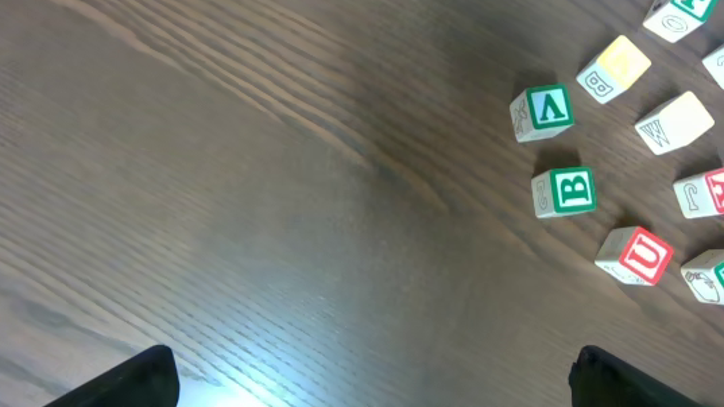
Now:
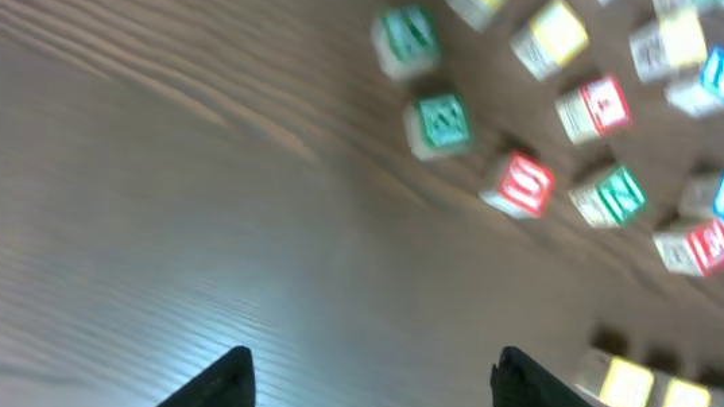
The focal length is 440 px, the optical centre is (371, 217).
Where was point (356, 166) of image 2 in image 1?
[481, 218]
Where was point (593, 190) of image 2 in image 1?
[711, 269]
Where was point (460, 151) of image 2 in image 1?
[578, 215]
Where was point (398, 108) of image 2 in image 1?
[528, 172]
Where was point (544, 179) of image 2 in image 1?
[662, 253]
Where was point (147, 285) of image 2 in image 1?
[285, 302]
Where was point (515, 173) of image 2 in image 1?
[636, 244]
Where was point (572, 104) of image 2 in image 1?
[693, 184]
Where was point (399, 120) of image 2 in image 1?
[528, 183]
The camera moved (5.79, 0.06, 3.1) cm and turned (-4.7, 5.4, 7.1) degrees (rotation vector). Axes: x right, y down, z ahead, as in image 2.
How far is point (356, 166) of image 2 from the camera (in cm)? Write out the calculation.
Match in image 1: (481, 218)
Lens distortion: small
Corrected for the turn = (481, 218) rotated by (4.7, -5.4, -7.1) degrees = (435, 171)
Shift in x = 435 - 356 = 79 px
Pixels from centre = 435 - 371 = 64 px
Depth = (focal length * move right - pixels from centre * move ahead) / shift = (440 * 5.79 - 64 * 3.1) / 79 = (2547.6 - 198.4) / 79 = 2349.2 / 79 = 29.7 cm
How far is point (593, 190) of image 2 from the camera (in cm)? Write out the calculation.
Match in image 1: (711, 269)
Lens distortion: small
Corrected for the turn = (711, 269) rotated by (4.7, -5.4, -7.1) degrees = (650, 194)
Shift in x = 650 - 593 = 57 px
Pixels from centre = 650 - 371 = 279 px
Depth = (focal length * move right - pixels from centre * move ahead) / shift = (440 * 5.79 - 279 * 3.1) / 57 = (2547.6 - 864.9) / 57 = 1682.7 / 57 = 29.5 cm
